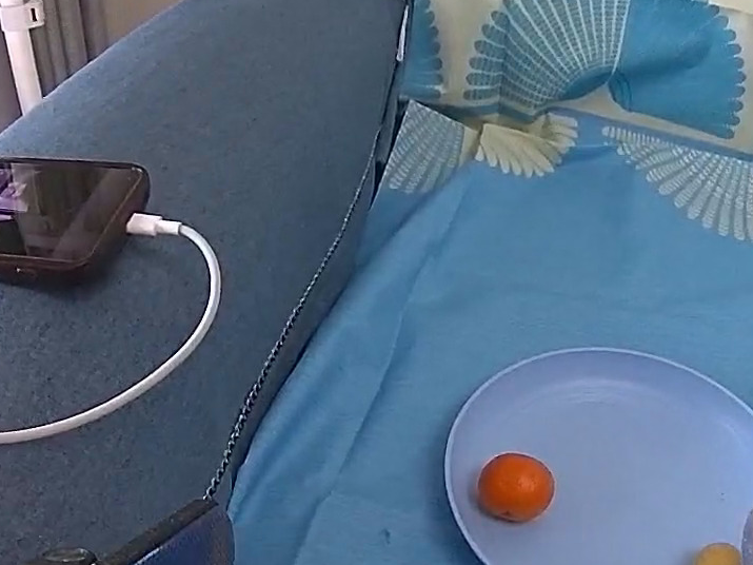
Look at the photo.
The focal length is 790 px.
> Would a coin placed midway between the orange near (517, 488) and the phone near (38, 221) be on the left of the phone near (38, 221) in the photo?
no
> If the picture loses rows of pixels from its bottom, does the orange near (517, 488) outlast the phone near (38, 221)?
no
> With y measured upward from the image's bottom edge, which of the phone near (38, 221) or the orange near (517, 488) comes first when sorting by y descending?
the phone
> If the image is given a quarter turn clockwise, would the phone near (38, 221) end up below or above the orange near (517, 488)?
above
